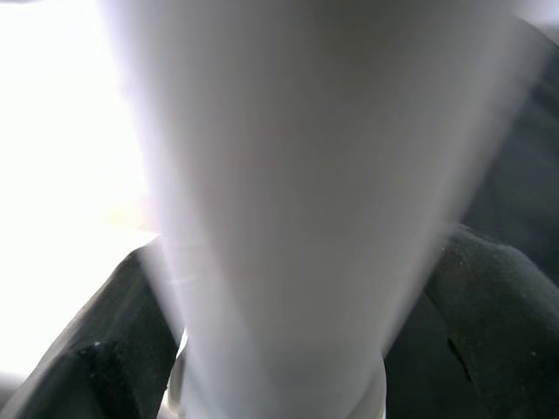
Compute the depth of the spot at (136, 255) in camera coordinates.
75 mm.

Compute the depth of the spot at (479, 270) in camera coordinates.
72 mm.

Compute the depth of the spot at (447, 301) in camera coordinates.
78 mm.

